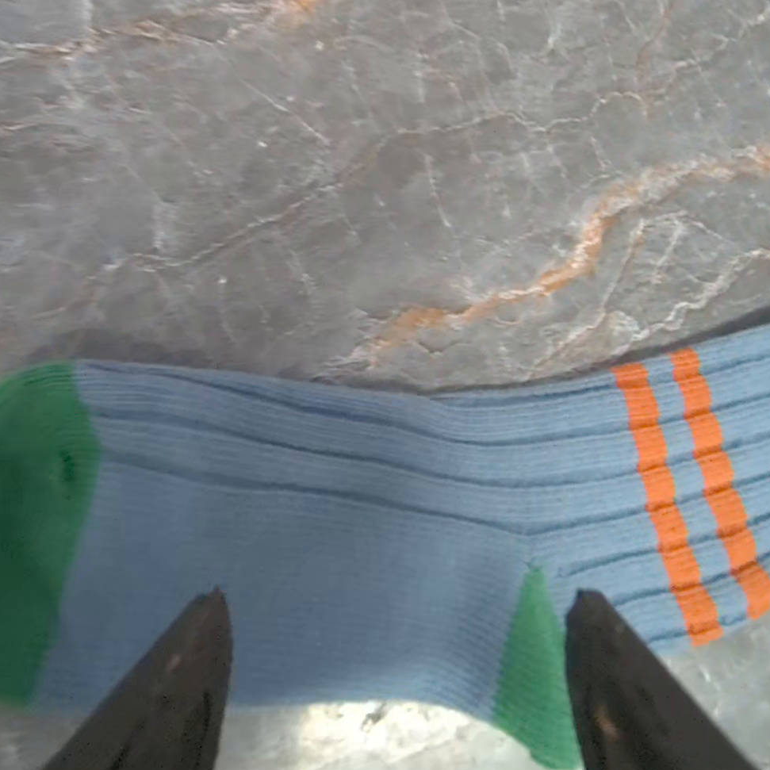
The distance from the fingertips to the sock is 0.05 metres.
